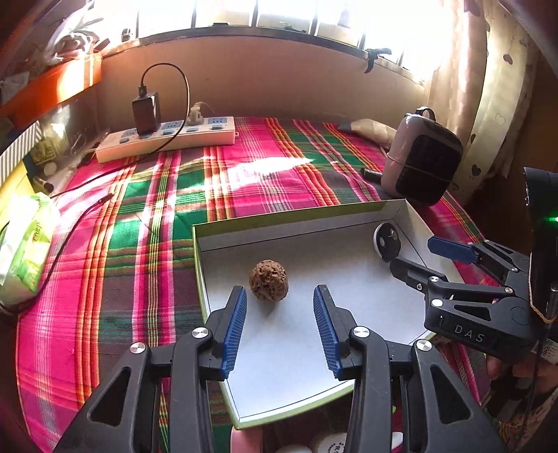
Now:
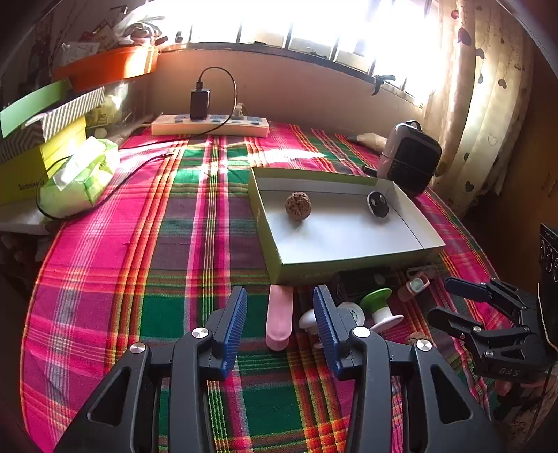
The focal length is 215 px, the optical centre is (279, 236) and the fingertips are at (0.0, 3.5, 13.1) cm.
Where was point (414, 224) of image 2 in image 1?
[430, 260]
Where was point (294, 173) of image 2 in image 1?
[263, 219]
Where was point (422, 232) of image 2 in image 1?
[439, 268]
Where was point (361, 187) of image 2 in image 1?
[363, 216]
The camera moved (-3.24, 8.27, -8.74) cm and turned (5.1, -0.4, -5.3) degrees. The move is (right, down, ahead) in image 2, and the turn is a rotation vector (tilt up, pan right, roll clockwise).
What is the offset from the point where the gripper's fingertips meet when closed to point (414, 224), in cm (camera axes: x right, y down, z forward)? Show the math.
Match in image 1: (430, 260)
Lens distortion: too large to triangulate
Depth by eye: about 28.4 cm
Right of the camera: about 20.8 cm
Down from the camera: about -1.8 cm
From the fingertips = (right, down, depth) - fingertips = (20.8, -1.8, 28.4) - (0.0, 3.5, 13.1) = (20.8, -5.3, 15.3) cm
If I closed now, would that point be between the fingertips? no
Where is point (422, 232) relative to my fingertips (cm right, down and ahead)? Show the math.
Match in image 1: (439, 268)
Lens distortion: too large to triangulate
Depth by eye: about 26.9 cm
Right of the camera: about 21.3 cm
Down from the camera: about -0.7 cm
From the fingertips = (right, down, depth) - fingertips = (21.3, -0.7, 26.9) - (0.0, 3.5, 13.1) = (21.3, -4.2, 13.8) cm
If I closed now, would that point be between the fingertips? no
